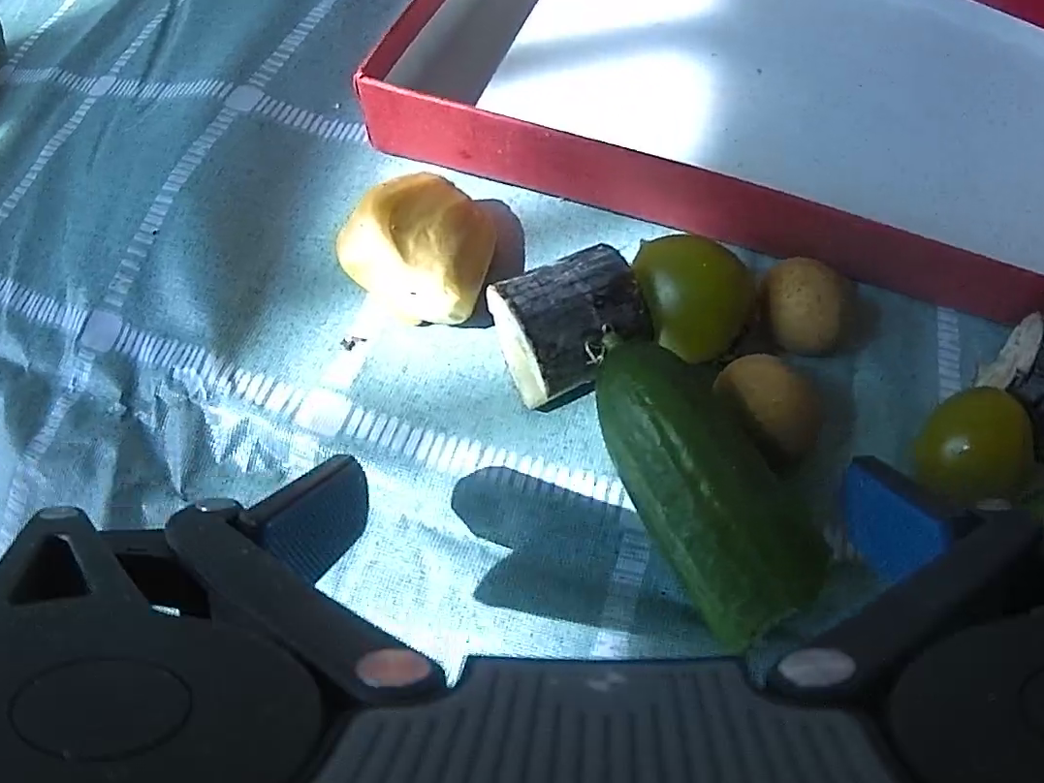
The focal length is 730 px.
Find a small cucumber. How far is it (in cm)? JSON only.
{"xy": [739, 539], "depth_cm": 14.8}
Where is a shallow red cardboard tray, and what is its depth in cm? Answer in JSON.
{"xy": [454, 40], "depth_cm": 27.6}
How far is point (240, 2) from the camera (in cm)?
28.8
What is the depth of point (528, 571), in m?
0.169
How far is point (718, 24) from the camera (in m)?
0.295
